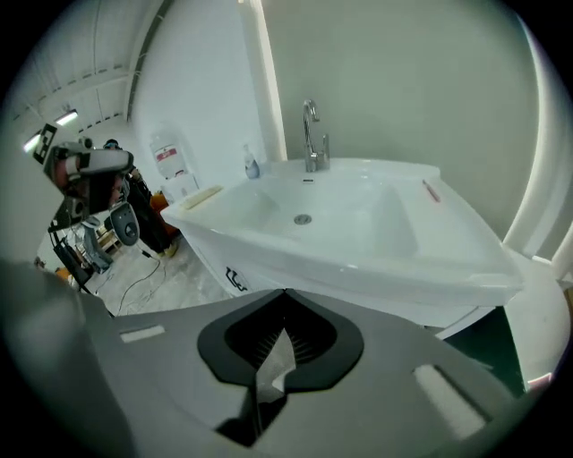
camera depth of point [379, 182]: 40.8 cm
proximity winner point [179, 225] vs point [338, 169]: point [179, 225]
point [243, 191] z distance from camera: 58.1 cm
lens-to-point [335, 206] distance: 48.9 cm
point [361, 278] distance from viewpoint: 15.1 cm
